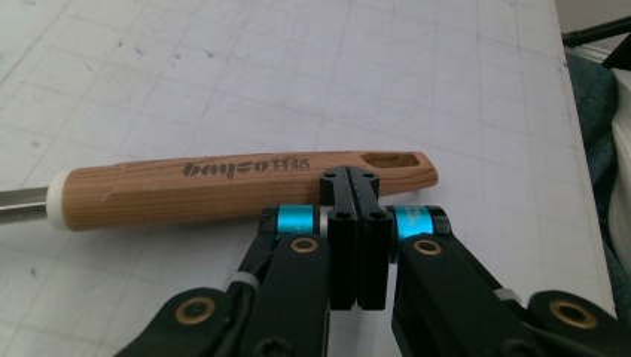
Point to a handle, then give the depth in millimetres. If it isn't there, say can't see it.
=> (x=225, y=185), 99 millimetres
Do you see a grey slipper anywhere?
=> no
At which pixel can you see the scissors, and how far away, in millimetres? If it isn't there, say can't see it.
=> can't see it
